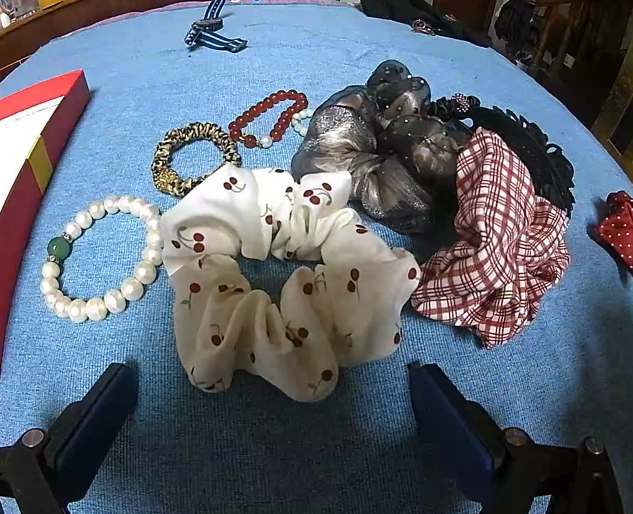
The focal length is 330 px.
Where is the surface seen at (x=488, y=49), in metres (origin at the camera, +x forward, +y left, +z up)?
(0.446, -0.326, 0.375)

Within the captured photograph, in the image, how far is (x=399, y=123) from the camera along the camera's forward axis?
0.445 ft

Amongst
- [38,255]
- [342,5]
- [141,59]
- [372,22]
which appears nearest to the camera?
[38,255]

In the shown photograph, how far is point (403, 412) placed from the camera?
0.351ft

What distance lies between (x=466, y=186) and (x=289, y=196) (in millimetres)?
64

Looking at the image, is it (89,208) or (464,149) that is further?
(89,208)

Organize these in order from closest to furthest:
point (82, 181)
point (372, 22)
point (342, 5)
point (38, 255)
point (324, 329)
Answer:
point (324, 329)
point (38, 255)
point (82, 181)
point (372, 22)
point (342, 5)

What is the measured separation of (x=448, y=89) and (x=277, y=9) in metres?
0.34

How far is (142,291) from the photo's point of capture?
0.392 feet

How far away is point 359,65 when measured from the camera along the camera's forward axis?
283 mm

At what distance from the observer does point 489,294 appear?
0.344ft

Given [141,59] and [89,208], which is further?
[141,59]

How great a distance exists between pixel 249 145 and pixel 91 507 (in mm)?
197

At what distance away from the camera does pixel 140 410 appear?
95 millimetres

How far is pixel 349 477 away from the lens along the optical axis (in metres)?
0.09

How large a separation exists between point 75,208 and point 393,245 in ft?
0.56

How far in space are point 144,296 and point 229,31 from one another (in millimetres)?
377

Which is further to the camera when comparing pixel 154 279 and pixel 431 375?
pixel 154 279

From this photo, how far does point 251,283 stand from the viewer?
130 mm

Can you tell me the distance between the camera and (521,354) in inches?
4.91

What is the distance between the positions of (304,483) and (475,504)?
68 millimetres

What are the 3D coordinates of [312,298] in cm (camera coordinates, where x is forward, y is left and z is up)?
(9.9, 0.1, -1.3)

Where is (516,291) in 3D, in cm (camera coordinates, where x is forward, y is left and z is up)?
(10.4, -7.5, -1.2)
